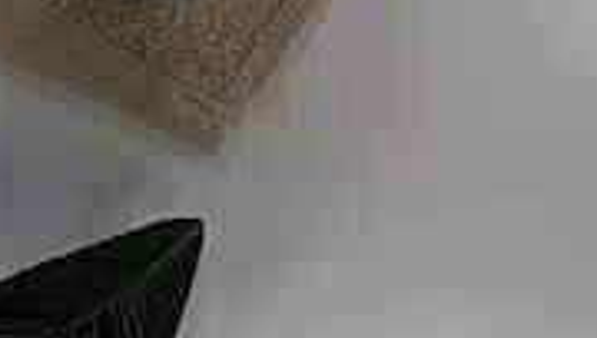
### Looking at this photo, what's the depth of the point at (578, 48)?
25.2 cm

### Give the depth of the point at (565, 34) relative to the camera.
25.0 cm

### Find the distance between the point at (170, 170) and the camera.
22.1 cm

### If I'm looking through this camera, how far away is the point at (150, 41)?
21.8 cm

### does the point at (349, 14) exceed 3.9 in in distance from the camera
Yes

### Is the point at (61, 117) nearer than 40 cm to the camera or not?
Yes

